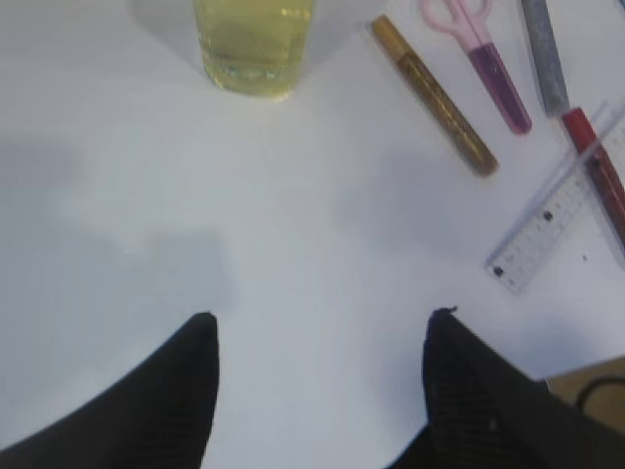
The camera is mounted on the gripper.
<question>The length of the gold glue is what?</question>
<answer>12.6cm</answer>
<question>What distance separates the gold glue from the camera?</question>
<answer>31.4cm</answer>
